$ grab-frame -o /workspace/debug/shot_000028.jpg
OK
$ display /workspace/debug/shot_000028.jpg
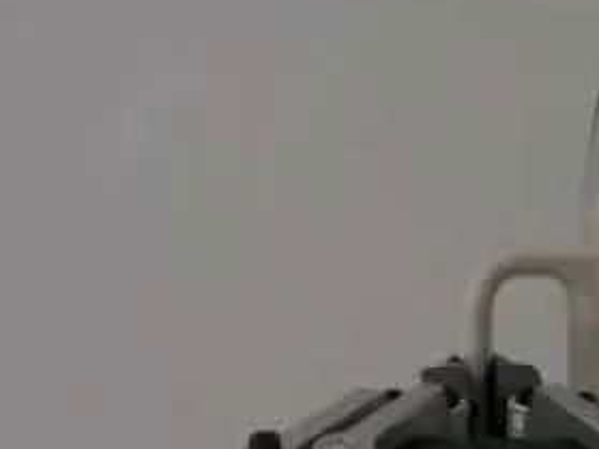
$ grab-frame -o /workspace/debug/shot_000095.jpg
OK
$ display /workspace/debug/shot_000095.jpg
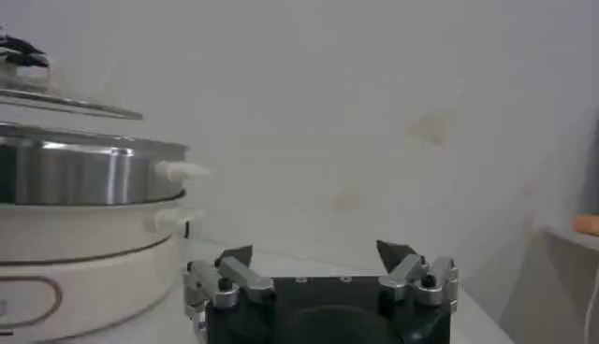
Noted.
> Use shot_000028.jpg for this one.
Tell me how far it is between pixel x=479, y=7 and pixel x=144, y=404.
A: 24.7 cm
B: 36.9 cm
B
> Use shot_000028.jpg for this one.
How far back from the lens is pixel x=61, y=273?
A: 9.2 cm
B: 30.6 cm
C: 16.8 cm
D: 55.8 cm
D
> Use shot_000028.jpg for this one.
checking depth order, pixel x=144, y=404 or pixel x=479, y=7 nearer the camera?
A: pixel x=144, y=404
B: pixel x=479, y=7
B
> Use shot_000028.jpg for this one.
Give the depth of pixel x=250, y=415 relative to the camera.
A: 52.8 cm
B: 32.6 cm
A
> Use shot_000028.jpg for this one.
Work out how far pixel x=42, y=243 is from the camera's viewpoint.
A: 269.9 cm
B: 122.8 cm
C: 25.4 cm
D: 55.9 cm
D
